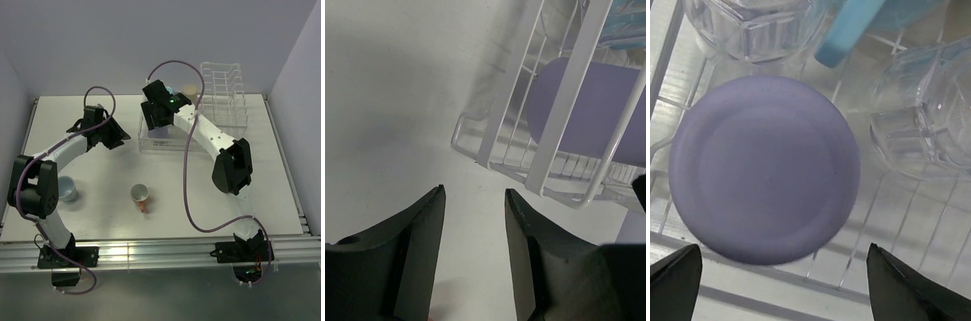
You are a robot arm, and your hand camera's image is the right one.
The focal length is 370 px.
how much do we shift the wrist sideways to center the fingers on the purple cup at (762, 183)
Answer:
0.5 centimeters left.
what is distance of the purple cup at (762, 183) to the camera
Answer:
It's about 11.3 centimeters away.
